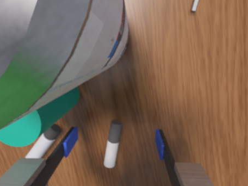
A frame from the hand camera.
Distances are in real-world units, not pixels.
Question: Let me check the distance from the spot at [225, 171] to the spot at [123, 61]. Reply in plain English.
Answer: That's roughly 0.143 m.

Question: Estimate depth: the cylinder located at [37, 121]. Reply in plain English.
Answer: The cylinder located at [37, 121] sits about 0.086 m away.

Question: Distance of the can located at [27, 53] from the lens? Reply in plain English.
Answer: It's roughly 0.020 m from the lens.

Question: The spot at [225, 1] is how far from the camera? Reply in plain English.
Answer: Approximately 0.124 m.

Question: The cylinder located at [37, 121] is how far from the marker located at [44, 142]? Reply in plain English.
Answer: 0.072 m or so.

Question: how far away is the battery located at [113, 143] from the camera in this shot
Reply in plain English.
Answer: It's roughly 0.145 m from the lens.

Question: Depth reading at the marker located at [44, 142]? Reply in plain English.
Answer: It's roughly 0.147 m from the lens.

